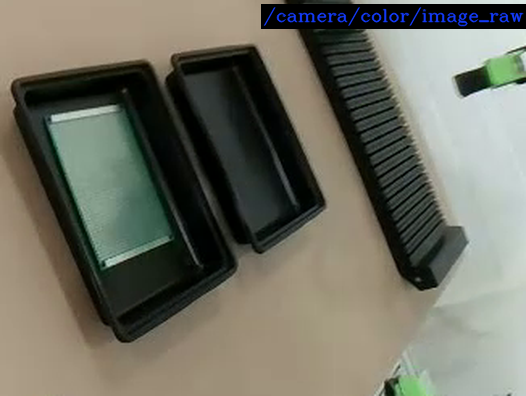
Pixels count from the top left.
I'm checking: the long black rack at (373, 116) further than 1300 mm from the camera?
no
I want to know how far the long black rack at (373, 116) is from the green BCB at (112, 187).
461 mm
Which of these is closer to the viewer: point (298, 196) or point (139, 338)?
point (139, 338)
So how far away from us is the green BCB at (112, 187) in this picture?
433 mm
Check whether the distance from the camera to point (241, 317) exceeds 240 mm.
yes
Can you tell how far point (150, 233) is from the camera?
449 mm
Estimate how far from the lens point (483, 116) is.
1796 mm
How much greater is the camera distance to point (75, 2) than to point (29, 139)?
88 mm
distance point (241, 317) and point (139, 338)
115 mm
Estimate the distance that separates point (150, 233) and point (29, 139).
124 mm
